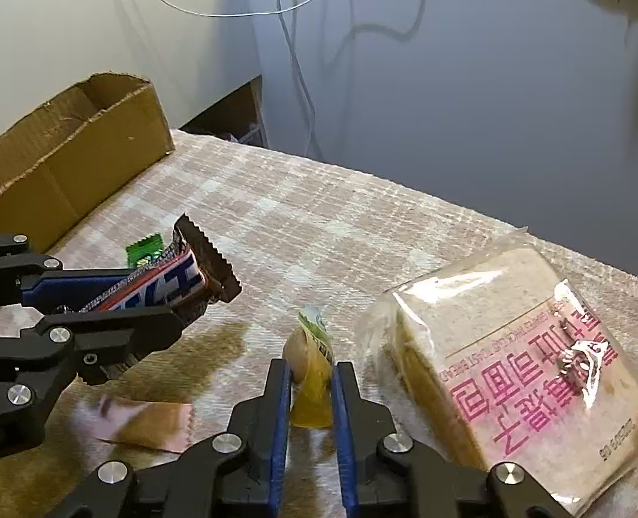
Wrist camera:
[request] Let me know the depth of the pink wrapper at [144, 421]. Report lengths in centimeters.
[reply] Approximately 13.7 cm.
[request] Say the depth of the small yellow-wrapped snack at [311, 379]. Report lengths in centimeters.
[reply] Approximately 11.2 cm.
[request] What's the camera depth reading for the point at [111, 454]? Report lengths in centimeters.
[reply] Approximately 13.0 cm.
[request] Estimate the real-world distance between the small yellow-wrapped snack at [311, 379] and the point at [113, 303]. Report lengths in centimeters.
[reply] Approximately 7.7 cm.
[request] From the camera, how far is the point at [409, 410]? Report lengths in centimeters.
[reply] Approximately 13.7 cm.
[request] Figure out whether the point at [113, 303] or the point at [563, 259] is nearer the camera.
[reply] The point at [113, 303].
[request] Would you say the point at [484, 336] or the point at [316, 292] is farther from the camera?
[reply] The point at [316, 292].
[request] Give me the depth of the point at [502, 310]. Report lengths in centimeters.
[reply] Approximately 12.7 cm.
